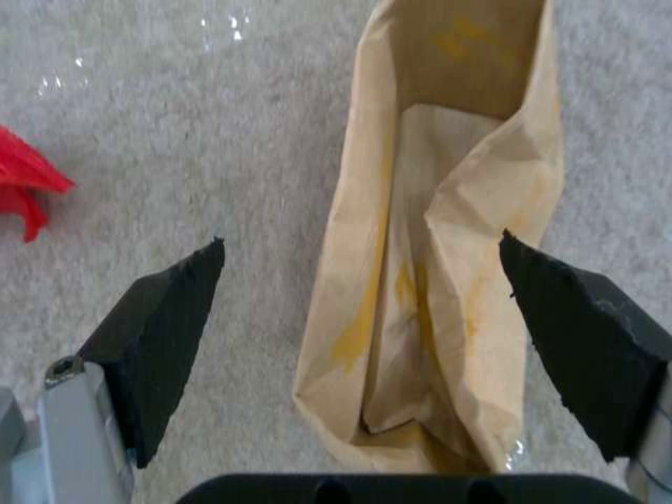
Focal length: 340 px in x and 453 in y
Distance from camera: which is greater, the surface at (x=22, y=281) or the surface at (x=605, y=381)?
The surface at (x=22, y=281), I'd say.
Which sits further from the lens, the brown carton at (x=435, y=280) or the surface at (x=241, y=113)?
The surface at (x=241, y=113), it's more distant.
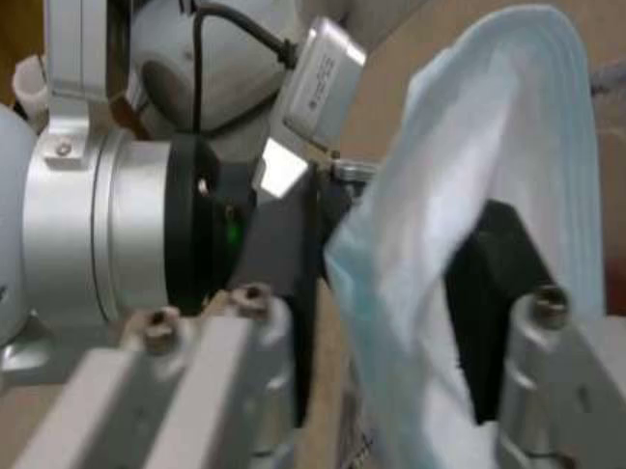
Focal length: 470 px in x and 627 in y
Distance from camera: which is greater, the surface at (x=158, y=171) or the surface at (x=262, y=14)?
The surface at (x=262, y=14), I'd say.
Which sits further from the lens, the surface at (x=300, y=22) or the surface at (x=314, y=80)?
The surface at (x=300, y=22), it's more distant.
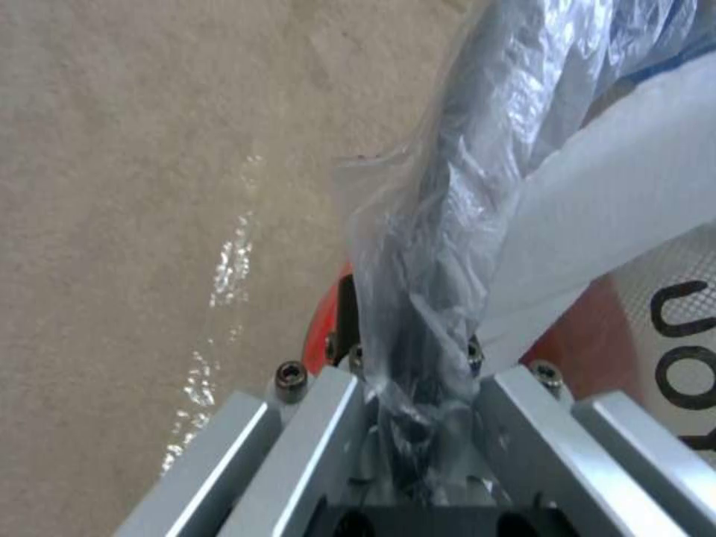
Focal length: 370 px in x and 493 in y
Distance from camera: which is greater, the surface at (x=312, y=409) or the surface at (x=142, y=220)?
The surface at (x=142, y=220), I'd say.
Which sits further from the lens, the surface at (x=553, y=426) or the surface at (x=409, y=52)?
The surface at (x=409, y=52), it's more distant.
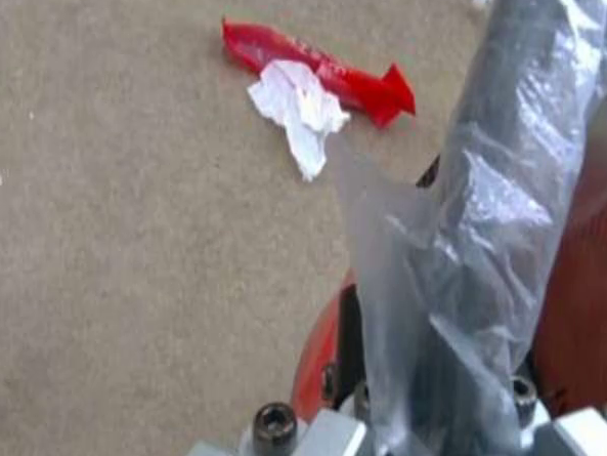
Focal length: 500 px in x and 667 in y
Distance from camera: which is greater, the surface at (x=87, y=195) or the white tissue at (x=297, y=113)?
The white tissue at (x=297, y=113), I'd say.
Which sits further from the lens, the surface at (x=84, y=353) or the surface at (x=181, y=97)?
The surface at (x=181, y=97), it's more distant.
